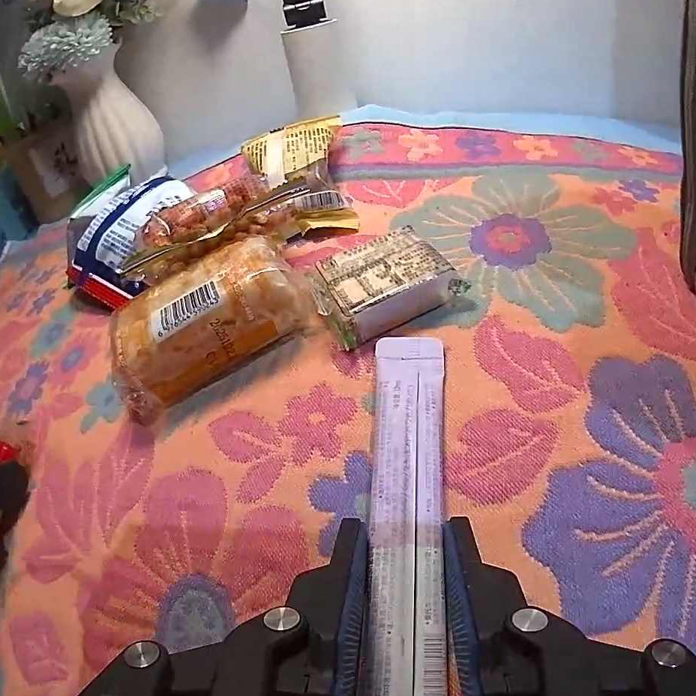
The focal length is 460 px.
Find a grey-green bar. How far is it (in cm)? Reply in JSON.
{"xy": [388, 284], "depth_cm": 17.3}
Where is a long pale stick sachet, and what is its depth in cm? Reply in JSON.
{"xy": [409, 513], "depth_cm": 13.1}
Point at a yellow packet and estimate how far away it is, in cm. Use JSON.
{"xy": [291, 145], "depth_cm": 23.0}
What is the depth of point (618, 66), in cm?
29.6
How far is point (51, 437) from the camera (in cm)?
17.7
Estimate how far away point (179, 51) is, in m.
0.32
